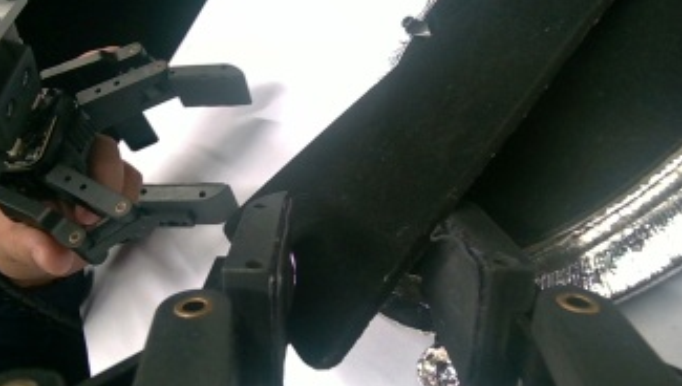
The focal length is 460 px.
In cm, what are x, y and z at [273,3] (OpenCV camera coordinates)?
(-5.0, -13.9, 33.5)

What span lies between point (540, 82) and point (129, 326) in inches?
9.93

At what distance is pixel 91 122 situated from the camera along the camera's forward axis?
0.760 ft

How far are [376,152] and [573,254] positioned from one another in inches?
1.77

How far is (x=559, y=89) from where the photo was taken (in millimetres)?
100

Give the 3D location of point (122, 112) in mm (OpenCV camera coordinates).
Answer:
(-117, -43, 238)

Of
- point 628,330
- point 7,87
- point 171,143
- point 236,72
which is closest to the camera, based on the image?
point 628,330

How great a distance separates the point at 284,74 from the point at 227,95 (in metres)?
0.035

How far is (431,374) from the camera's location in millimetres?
110

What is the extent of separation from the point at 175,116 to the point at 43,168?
18.1 cm

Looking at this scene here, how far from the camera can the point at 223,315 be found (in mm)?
63

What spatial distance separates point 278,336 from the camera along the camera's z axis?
7.1 centimetres

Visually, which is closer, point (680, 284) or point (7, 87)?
point (680, 284)

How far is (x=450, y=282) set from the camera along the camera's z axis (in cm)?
7.7

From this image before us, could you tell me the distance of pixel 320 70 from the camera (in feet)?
0.765

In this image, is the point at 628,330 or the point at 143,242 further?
the point at 143,242

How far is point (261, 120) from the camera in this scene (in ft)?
0.840

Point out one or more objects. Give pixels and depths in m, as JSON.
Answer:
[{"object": "flat black bar", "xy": [422, 147], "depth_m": 0.098}, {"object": "small chrome knob", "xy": [439, 368], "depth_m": 0.109}]
